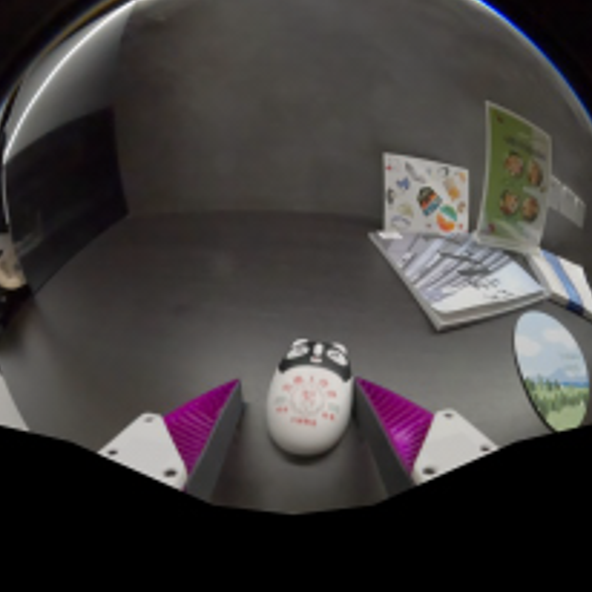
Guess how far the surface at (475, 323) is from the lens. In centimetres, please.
25.6
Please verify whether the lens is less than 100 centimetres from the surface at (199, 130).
Yes
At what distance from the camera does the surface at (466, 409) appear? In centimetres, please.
17.0
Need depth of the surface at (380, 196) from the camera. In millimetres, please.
481
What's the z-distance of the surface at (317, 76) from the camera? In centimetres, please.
34.7
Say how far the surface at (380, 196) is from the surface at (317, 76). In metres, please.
0.293
